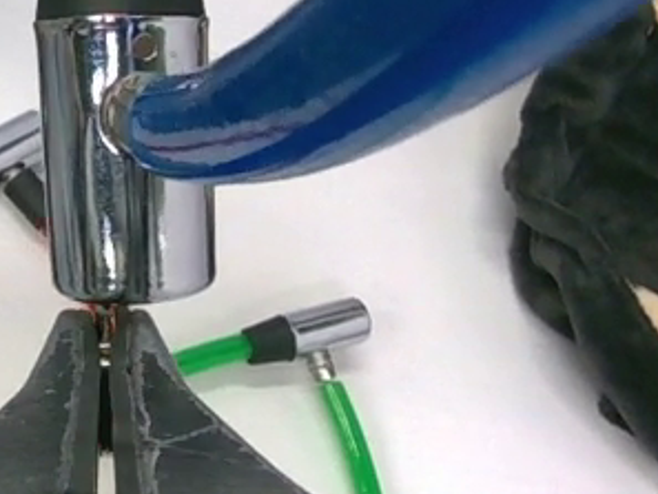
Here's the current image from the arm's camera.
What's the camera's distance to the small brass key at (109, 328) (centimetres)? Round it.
about 13 centimetres
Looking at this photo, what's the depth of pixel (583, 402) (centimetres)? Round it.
about 52 centimetres
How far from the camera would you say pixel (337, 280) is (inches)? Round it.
about 19 inches
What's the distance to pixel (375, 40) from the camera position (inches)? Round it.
about 2 inches
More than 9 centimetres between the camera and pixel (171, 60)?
yes
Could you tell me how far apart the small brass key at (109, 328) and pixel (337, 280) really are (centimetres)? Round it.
about 36 centimetres
